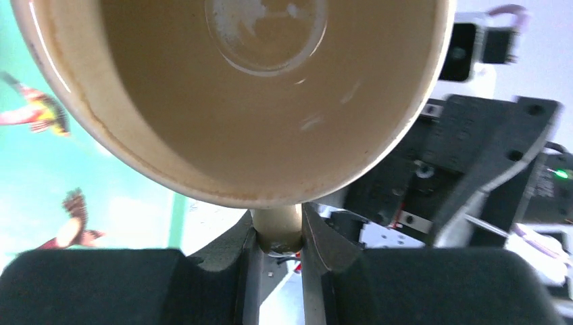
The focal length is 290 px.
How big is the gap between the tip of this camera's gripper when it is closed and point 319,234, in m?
0.056

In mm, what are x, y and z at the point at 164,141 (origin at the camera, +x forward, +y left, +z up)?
(87, 37, 7)

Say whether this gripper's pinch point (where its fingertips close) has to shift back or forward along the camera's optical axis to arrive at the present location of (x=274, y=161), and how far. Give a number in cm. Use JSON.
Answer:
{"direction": "back", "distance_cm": 5.2}

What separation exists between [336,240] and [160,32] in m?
0.089

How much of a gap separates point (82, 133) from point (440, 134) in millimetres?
290

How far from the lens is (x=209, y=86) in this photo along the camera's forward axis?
0.358 feet

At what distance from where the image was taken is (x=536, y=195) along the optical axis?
215 millimetres

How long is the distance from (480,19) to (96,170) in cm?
32.9

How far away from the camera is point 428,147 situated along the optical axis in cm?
19.6

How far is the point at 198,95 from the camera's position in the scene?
0.343 ft

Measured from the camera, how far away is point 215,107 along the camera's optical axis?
0.351ft

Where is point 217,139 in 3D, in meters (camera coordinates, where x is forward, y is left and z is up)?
(0.099, 0.024, 0.009)

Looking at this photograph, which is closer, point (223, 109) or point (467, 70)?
point (223, 109)

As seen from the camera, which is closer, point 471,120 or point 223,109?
point 223,109

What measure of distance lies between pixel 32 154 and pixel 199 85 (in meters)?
0.205

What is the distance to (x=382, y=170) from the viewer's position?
0.691 feet

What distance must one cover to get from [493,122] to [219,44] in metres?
0.167

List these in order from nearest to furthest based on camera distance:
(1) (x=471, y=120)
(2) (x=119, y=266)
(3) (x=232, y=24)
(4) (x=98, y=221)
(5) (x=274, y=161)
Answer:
(2) (x=119, y=266), (5) (x=274, y=161), (3) (x=232, y=24), (1) (x=471, y=120), (4) (x=98, y=221)

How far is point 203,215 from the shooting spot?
1.289 ft

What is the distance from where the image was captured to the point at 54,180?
237mm

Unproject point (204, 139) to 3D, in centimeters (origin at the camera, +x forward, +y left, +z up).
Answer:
(9.7, 2.8, 0.9)

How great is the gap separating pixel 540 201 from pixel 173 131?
0.853 ft

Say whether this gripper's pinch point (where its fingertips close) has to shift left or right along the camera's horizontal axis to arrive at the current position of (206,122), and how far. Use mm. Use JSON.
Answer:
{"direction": "left", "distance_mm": 26}

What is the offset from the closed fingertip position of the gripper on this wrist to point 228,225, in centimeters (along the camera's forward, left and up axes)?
(29.0, 8.7, -7.2)

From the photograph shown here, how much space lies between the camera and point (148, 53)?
0.301ft

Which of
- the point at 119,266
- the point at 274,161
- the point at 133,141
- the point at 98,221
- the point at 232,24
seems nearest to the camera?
the point at 119,266
